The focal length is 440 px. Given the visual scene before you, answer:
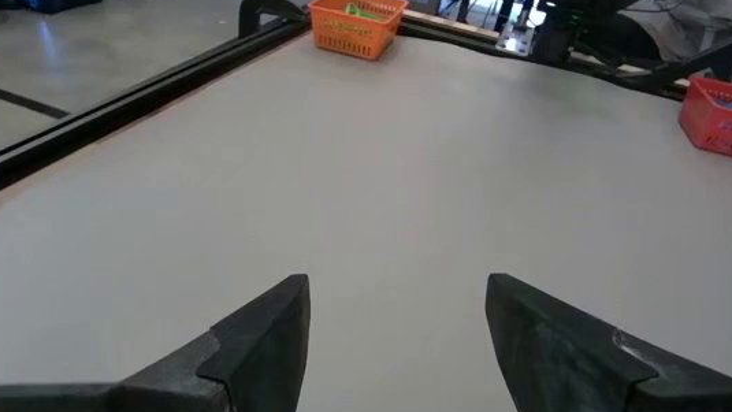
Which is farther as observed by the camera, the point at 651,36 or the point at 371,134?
the point at 651,36

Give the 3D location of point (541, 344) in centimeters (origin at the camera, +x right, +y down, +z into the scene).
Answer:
(3.2, 2.5, 8.0)

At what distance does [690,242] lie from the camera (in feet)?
1.291

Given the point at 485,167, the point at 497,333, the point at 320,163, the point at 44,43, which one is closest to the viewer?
the point at 497,333

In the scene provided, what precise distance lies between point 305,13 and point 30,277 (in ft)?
1.750

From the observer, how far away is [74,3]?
9.661ft

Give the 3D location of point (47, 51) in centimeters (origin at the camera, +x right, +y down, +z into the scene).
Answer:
(-174.8, -84.7, 239.5)

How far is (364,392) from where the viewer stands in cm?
23.6

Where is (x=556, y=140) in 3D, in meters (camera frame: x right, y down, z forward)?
(0.219, -0.075, 0.515)

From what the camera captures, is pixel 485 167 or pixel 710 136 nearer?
pixel 485 167

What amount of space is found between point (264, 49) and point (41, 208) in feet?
1.214

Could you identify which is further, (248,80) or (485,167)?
(248,80)

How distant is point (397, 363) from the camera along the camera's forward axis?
0.832 feet

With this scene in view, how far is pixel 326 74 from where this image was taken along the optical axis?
1.861 ft

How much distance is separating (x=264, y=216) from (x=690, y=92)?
1.909ft

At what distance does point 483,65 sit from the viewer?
683 millimetres

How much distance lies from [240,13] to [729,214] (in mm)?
670

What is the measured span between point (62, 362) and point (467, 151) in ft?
1.254

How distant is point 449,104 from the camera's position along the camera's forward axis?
0.549 m

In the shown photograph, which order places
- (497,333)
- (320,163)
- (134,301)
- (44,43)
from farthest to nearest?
(44,43) → (320,163) → (134,301) → (497,333)

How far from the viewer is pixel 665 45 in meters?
1.944

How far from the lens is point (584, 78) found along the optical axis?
27.74 inches

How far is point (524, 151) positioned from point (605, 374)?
449mm
